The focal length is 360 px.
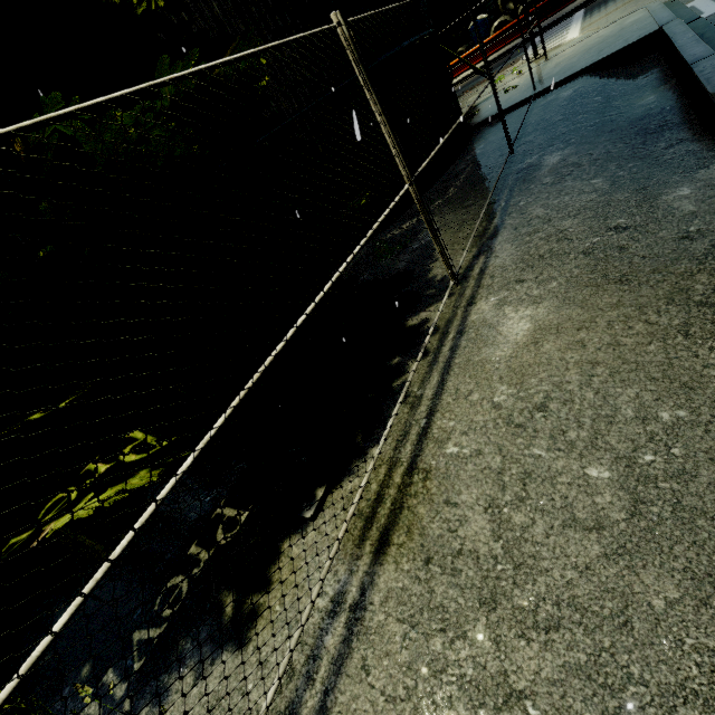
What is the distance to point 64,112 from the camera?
166 centimetres

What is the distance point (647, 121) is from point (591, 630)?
791 centimetres

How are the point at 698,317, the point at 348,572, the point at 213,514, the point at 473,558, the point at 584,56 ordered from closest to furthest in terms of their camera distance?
the point at 473,558 < the point at 348,572 < the point at 698,317 < the point at 213,514 < the point at 584,56

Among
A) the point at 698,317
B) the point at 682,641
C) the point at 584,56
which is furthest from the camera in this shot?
the point at 584,56

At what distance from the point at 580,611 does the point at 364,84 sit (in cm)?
463

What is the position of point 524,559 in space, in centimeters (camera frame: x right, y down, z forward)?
(110, 133, 236)

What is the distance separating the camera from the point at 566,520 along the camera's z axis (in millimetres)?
2457

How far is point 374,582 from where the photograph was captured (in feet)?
8.21

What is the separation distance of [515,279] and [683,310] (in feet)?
5.39

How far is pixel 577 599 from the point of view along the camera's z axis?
2.07m

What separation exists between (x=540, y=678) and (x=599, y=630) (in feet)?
1.33

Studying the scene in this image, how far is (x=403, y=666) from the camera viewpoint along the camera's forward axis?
2.10 meters

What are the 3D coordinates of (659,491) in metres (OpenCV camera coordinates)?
(1.95, 0.86, 2.31)

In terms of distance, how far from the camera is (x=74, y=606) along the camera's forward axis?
1.53 m

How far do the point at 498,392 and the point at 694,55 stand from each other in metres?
7.80

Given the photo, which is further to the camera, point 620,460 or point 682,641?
point 620,460

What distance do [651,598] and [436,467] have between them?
4.74ft

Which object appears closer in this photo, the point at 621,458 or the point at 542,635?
the point at 542,635

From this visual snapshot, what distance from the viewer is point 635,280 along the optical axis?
3477 mm

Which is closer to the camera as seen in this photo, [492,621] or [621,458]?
[492,621]

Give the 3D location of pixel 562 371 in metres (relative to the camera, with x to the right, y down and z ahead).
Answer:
(1.74, 0.12, 3.04)

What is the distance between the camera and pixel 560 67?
37.4ft

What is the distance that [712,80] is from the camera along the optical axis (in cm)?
512
